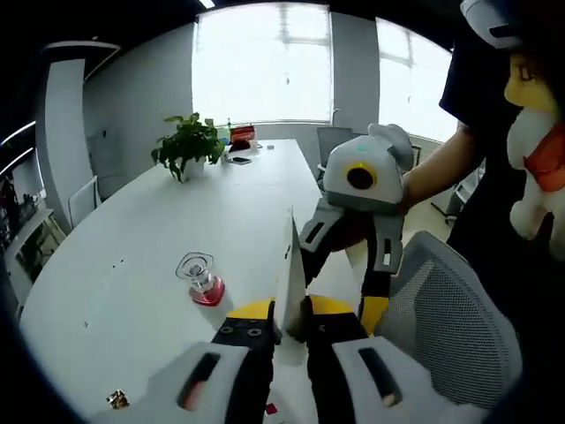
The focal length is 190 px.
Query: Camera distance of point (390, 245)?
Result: 14.7 centimeters
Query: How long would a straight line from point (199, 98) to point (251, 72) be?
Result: 74.5 centimeters
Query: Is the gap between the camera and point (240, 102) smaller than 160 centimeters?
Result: nope
